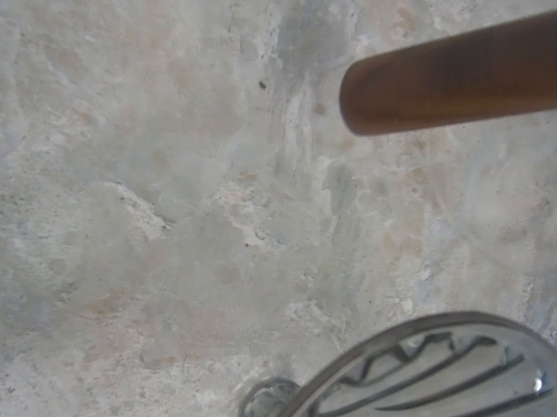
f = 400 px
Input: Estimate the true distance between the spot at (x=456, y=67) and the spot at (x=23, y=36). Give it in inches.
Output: Roughly 5.0 inches.
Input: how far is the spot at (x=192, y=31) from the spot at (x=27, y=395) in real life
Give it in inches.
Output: Roughly 5.1 inches.
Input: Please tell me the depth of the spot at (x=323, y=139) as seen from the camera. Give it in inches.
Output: Roughly 6.7 inches.
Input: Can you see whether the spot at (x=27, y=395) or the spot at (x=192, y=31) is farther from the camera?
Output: The spot at (x=192, y=31).
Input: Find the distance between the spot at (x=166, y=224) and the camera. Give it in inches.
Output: Roughly 5.5 inches.
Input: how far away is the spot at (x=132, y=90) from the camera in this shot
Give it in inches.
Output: Roughly 5.5 inches.
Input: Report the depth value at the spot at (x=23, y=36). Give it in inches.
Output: Roughly 4.9 inches.
